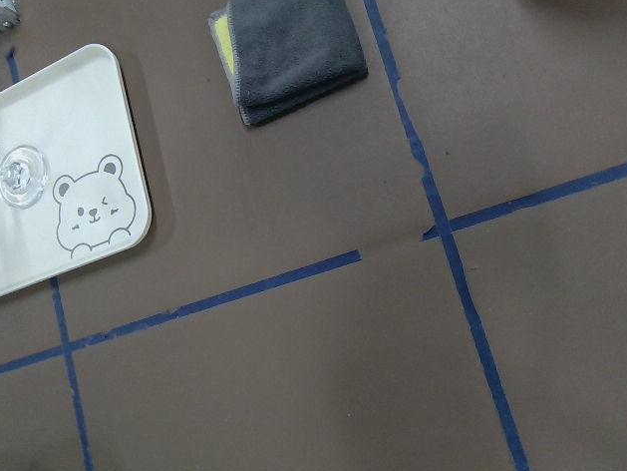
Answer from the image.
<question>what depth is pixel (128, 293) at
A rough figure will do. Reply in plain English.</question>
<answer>It's 0.46 meters away.</answer>
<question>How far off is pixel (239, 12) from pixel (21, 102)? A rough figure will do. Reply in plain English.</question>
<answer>Somewhere around 0.29 meters.</answer>
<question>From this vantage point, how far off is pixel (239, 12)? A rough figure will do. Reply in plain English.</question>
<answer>It's 0.43 meters away.</answer>
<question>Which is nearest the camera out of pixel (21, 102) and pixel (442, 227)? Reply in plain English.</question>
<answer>Pixel (442, 227) is in front.</answer>
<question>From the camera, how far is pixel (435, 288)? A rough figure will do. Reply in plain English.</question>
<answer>Maybe 0.37 meters.</answer>
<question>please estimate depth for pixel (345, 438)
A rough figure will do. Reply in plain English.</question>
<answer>It's about 0.38 meters away.</answer>
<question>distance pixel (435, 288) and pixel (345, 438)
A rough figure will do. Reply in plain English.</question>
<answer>Approximately 0.15 meters.</answer>
